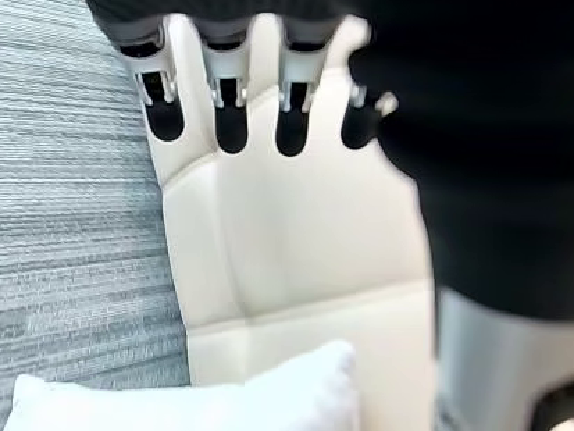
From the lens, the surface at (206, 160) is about 57 centimeters away.
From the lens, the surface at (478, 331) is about 7 centimeters away.
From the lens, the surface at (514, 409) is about 7 centimeters away.
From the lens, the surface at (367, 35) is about 6 centimeters away.
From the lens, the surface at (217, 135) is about 22 centimeters away.
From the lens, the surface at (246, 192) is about 49 centimeters away.
